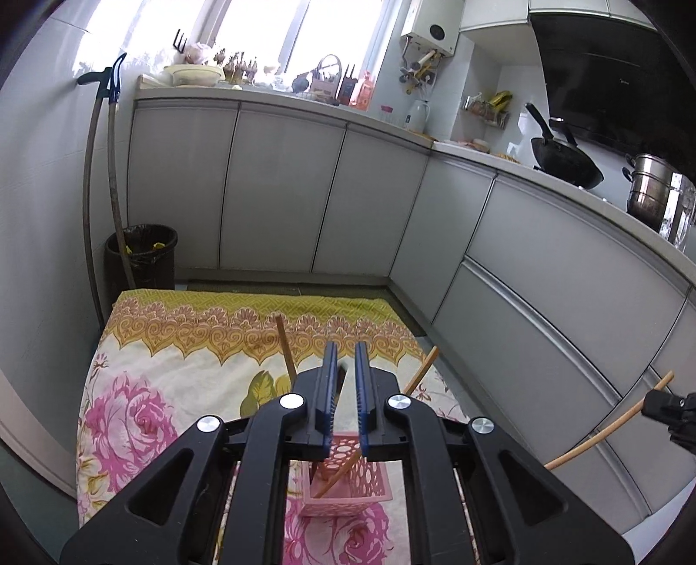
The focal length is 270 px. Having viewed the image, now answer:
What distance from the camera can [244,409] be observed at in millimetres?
314

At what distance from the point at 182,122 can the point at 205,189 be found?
26.7 centimetres

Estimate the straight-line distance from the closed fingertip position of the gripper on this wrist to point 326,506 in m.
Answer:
0.166

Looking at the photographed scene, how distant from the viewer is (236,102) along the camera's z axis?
2.267ft

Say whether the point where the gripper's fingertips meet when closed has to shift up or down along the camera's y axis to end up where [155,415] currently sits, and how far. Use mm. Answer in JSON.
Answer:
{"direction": "down", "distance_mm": 134}

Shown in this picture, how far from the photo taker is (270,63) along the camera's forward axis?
1.077 metres

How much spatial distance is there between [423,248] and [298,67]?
128.2 centimetres

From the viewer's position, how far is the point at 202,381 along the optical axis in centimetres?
32.4

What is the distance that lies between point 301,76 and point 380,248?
1086 mm

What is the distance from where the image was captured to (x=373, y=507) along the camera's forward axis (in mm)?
238

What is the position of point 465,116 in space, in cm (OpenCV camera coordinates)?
(66.9, -96.1, 120.6)

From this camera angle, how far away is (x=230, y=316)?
44.5cm

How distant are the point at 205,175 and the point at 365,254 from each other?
772mm

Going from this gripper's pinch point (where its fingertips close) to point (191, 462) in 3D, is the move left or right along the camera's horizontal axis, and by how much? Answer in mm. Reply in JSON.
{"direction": "left", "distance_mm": 39}

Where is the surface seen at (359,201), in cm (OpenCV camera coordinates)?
(4.7, -34.2, 107.1)

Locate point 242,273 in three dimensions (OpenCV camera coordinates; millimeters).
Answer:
(-439, -47, 1057)

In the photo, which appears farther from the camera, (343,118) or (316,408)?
(343,118)

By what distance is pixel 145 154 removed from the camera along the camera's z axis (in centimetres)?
65.1

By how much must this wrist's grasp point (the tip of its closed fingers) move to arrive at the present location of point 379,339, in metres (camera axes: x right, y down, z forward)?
(0.062, 0.074, 0.390)

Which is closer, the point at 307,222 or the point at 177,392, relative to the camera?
the point at 177,392

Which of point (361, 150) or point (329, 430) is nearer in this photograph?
point (329, 430)

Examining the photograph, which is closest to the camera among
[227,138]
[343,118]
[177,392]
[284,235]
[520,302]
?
[177,392]

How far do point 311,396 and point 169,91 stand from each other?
1004mm

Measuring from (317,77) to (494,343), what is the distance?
60.63 inches

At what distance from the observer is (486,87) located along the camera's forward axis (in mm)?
1132

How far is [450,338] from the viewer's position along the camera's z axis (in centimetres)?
95.5

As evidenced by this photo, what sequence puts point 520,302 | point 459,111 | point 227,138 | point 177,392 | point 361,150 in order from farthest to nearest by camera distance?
point 459,111
point 361,150
point 227,138
point 520,302
point 177,392
